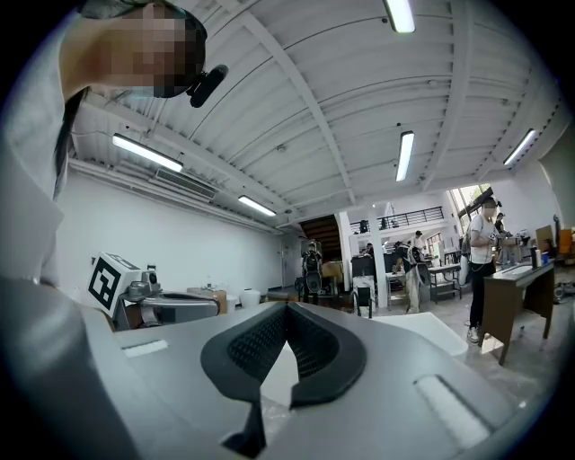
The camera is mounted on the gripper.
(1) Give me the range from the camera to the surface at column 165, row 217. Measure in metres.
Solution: 2.33 m
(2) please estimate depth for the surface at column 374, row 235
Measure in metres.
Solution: 3.00 m
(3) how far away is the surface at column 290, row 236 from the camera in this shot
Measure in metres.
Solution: 6.09 m
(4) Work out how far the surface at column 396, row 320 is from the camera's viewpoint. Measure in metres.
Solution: 0.87 m
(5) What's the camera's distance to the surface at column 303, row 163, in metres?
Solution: 2.23 m
